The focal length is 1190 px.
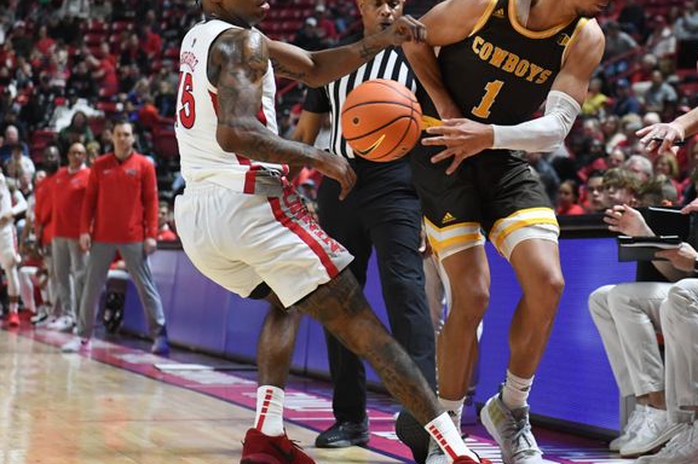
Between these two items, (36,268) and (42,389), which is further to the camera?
(36,268)

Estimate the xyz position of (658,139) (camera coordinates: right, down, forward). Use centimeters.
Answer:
(108, -32, 411)

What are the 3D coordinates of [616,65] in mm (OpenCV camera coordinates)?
(3600, -2240, 15897)

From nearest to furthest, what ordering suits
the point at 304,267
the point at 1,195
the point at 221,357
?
the point at 304,267 < the point at 221,357 < the point at 1,195

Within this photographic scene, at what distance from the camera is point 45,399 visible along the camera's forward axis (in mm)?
7174

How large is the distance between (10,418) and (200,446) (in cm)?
132

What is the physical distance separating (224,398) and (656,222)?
3334 millimetres

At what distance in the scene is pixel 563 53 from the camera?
4.60m

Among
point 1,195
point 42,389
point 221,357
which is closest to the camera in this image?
point 42,389

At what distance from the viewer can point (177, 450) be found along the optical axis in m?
5.34

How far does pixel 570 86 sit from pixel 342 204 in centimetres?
138

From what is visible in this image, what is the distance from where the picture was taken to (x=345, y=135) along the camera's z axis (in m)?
4.49

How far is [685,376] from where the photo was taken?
4.92 meters

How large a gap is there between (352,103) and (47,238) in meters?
10.0

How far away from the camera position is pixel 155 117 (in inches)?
736

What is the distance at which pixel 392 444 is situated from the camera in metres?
5.59

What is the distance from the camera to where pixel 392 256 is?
524 centimetres

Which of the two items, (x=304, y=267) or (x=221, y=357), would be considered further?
(x=221, y=357)

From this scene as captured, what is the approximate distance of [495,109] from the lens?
15.3 ft

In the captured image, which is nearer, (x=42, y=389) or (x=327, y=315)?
(x=327, y=315)

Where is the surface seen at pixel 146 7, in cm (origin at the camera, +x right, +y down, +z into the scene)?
(-395, -439, 2341)

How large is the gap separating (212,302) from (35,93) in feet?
36.5

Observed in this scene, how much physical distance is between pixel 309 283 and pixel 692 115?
5.00 ft
